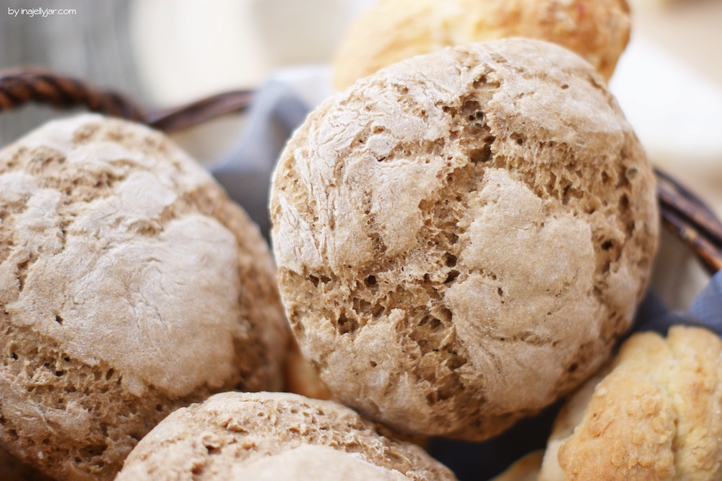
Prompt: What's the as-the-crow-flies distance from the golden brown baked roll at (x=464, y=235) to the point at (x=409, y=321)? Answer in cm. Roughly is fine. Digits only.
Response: 2

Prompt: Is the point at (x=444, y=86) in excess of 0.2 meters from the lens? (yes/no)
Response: No.

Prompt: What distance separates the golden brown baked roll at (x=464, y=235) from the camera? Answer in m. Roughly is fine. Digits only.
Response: 0.16

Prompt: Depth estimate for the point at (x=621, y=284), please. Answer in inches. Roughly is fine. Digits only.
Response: 7

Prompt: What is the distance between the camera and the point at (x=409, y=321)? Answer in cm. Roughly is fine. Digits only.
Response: 16

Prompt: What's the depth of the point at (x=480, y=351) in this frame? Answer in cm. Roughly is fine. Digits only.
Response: 16

